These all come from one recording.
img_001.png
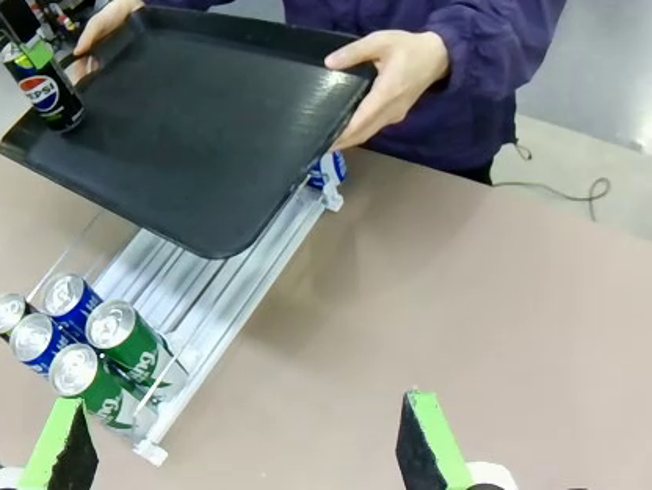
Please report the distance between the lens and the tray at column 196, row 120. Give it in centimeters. 54.9 cm
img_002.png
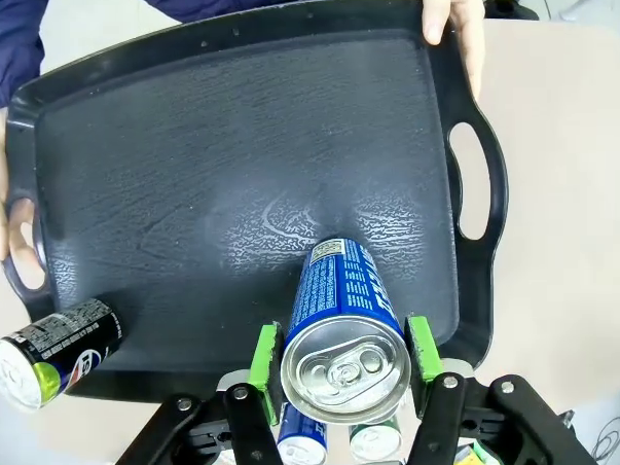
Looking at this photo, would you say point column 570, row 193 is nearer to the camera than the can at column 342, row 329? no
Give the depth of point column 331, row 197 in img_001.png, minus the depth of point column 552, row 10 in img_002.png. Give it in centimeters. -39.5 cm
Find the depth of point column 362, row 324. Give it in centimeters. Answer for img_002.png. 13.6 cm
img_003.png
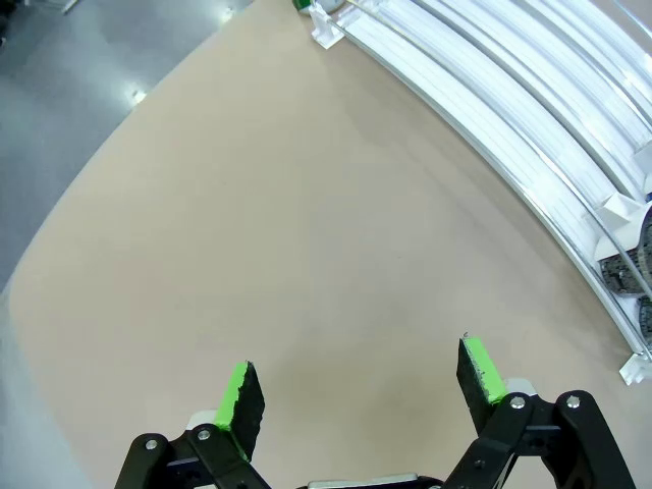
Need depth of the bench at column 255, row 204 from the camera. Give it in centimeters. 27.3 cm
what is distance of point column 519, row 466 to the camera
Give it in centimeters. 21.9 cm
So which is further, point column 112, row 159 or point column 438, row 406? point column 112, row 159
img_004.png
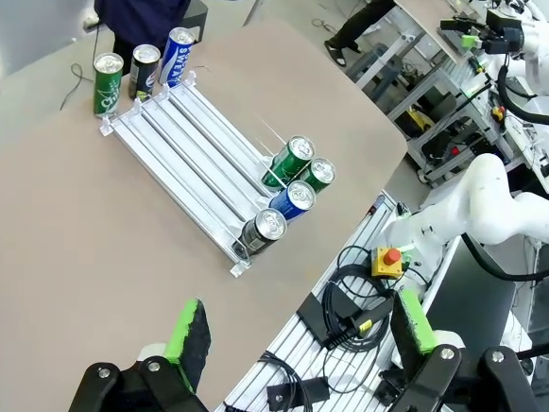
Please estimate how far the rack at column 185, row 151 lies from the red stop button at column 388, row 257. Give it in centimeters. 56.8 cm
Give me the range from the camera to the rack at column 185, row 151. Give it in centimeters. 65.0 cm
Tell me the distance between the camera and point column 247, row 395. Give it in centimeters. 64.6 cm
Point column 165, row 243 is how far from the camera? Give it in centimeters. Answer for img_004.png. 56.8 cm
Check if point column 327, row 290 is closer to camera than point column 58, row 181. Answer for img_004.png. no
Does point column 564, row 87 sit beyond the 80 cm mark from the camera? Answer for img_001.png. yes
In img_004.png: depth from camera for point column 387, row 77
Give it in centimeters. 231.5 cm
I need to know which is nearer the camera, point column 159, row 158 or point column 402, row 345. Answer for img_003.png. point column 402, row 345
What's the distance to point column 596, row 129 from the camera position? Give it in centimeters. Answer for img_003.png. 22.2 cm
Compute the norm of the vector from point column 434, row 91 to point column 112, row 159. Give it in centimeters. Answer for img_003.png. 29.9 cm
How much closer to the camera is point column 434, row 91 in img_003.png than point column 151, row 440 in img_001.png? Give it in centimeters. 36.0 cm
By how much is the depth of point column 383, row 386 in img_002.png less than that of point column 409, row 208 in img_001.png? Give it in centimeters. 54.5 cm
